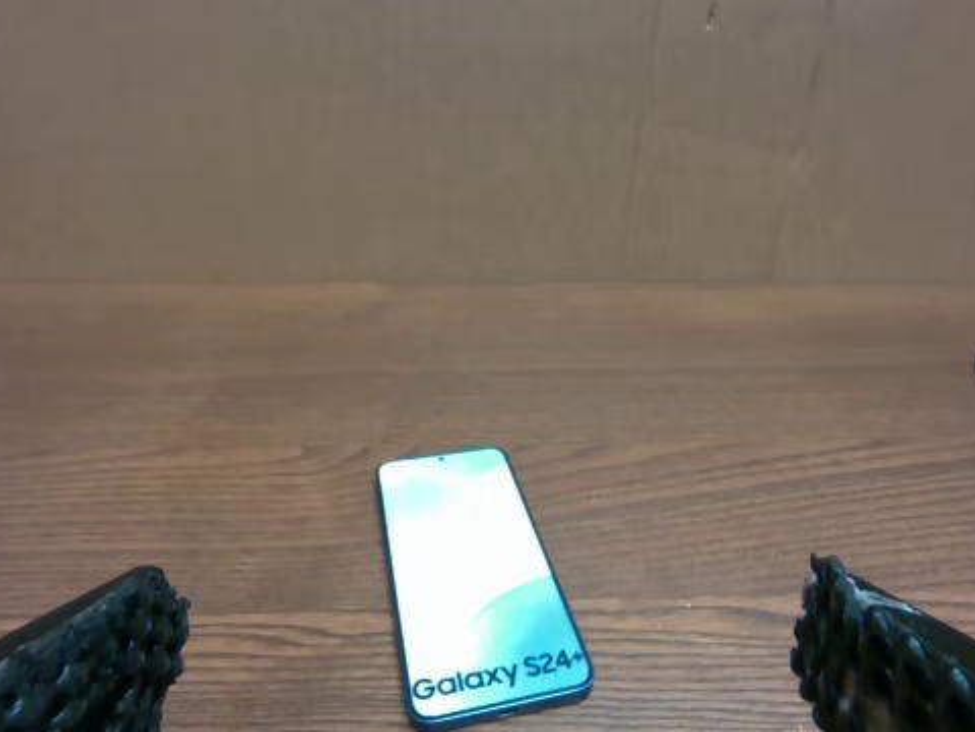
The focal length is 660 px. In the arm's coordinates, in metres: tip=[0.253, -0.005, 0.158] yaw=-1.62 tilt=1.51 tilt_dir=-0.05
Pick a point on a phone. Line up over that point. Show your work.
Phone: pixel (492, 649)
Going straight down, the gripper lands: below the image
Offset right in the image ≈ 0.005 m
Offset up in the image ≈ 0.112 m
Image right, in the arm's axes = (cos(yaw), sin(yaw)) = (cos(-1.62), sin(-1.62)) = (-0.049, -0.999)
Image up, in the arm's axes = (-sin(yaw), cos(yaw)) = (0.999, -0.049)
Move = offset right × image right + offset up × image up = 0.005 × (-0.049, -0.999) + 0.112 × (0.999, -0.049) = (0.112, -0.010) m
New position = tip + move = (0.253, -0.005) + (0.112, -0.010) = (0.365, -0.015) m
Length of the move = √(0.112² + (-0.010)²) = 0.112 m
Lined up to begin with (within 0.02 m)? 0.112 ≥ 0.02, so no
